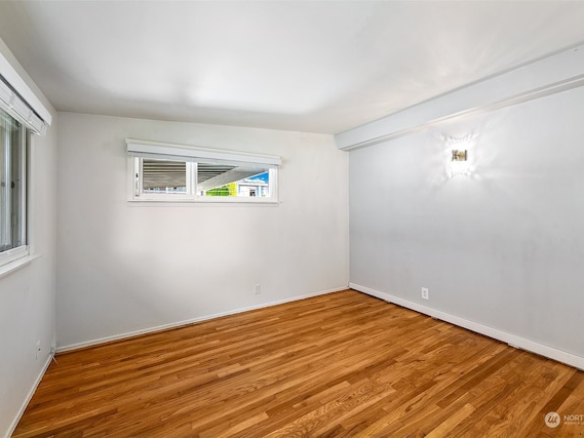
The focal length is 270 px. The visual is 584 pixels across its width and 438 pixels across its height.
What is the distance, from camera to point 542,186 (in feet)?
7.55

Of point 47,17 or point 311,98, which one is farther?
point 311,98

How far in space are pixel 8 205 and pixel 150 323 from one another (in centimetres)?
174

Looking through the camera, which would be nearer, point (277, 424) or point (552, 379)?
point (277, 424)

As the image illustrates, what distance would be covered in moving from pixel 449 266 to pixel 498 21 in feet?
7.46

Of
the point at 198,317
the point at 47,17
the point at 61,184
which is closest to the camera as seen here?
the point at 47,17

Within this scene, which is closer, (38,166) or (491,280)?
(38,166)

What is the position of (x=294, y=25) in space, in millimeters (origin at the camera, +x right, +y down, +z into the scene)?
(12, -1127, 1574)

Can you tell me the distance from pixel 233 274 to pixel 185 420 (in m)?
1.81

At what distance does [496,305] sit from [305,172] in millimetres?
2663

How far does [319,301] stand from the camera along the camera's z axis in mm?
3786

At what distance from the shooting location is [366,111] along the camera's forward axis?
10.00 ft

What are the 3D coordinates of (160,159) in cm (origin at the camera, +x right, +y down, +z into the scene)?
(-143, -65, 295)

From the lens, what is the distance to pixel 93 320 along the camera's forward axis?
2.70 metres

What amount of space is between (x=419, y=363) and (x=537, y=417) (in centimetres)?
73

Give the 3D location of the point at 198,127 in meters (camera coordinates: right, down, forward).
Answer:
(-1.10, -1.08, 3.20)

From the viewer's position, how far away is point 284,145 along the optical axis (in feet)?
12.3

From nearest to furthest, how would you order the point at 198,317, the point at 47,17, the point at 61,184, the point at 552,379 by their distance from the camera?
the point at 47,17 < the point at 552,379 < the point at 61,184 < the point at 198,317

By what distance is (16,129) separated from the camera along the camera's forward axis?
1.85 m

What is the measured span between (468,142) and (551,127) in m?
0.65

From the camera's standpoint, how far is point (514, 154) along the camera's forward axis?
2459 millimetres

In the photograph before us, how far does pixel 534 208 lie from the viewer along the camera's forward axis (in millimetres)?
2351

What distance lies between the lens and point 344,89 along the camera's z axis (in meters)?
2.46
